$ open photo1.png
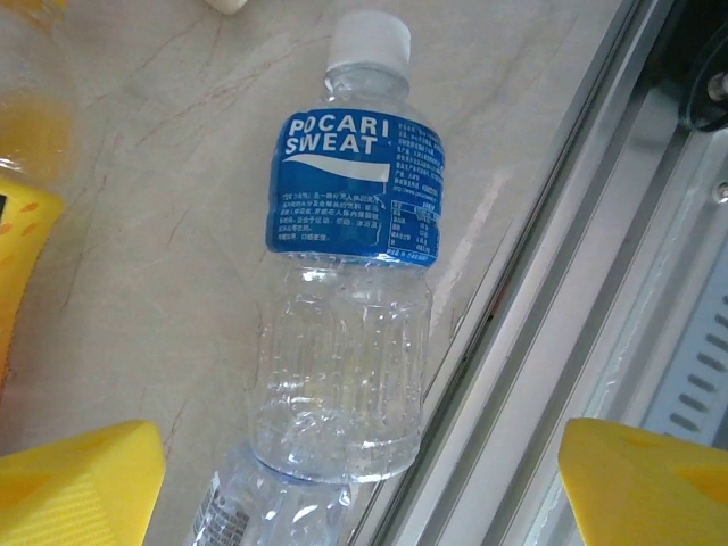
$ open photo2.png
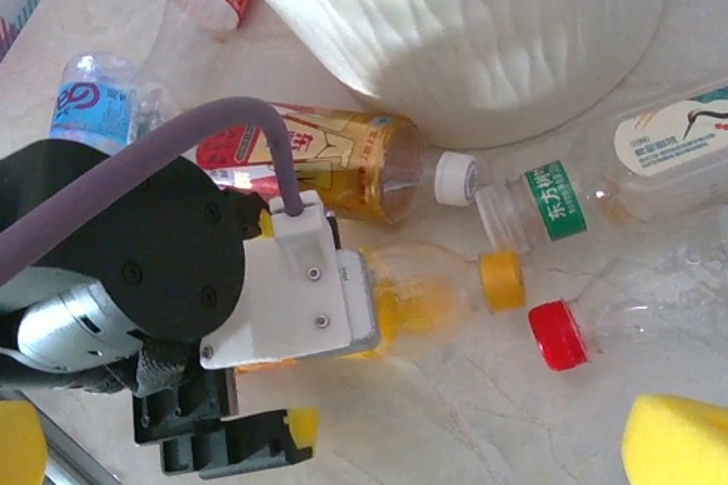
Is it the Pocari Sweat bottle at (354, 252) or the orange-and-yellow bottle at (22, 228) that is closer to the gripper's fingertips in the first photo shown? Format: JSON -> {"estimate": "Pocari Sweat bottle"}
